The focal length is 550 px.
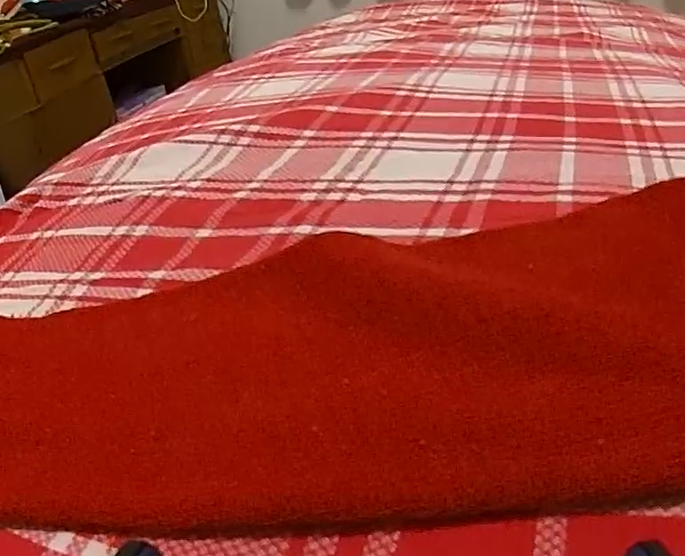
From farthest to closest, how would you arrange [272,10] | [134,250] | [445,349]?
[272,10]
[134,250]
[445,349]

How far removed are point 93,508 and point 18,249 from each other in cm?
22.7

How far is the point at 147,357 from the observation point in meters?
0.175

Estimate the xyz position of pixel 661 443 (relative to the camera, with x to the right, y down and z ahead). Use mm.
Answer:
(78, 38, 112)

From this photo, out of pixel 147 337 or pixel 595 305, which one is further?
pixel 147 337

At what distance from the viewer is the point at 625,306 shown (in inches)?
6.20

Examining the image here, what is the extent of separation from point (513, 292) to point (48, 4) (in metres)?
1.776

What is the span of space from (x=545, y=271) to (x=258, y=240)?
0.124 meters

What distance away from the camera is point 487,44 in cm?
56.2

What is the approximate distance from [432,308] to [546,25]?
0.684 metres

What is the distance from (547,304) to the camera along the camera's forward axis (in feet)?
0.524

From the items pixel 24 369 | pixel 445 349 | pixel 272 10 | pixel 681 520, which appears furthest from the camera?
pixel 272 10

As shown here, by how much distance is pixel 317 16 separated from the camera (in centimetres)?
206.4

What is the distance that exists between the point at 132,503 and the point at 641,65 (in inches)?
21.47

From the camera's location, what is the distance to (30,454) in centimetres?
14.5

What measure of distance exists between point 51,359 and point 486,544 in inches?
6.54

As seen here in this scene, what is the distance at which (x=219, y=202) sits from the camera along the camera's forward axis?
0.284m

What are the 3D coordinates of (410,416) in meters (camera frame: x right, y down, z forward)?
(0.017, 0.035, 0.135)

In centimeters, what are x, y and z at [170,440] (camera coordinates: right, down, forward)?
(-4.9, 4.3, 14.1)

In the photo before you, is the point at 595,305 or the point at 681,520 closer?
the point at 681,520

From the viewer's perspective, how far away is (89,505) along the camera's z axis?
0.413 ft

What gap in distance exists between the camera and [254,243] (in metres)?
0.239

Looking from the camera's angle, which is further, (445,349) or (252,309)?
(252,309)
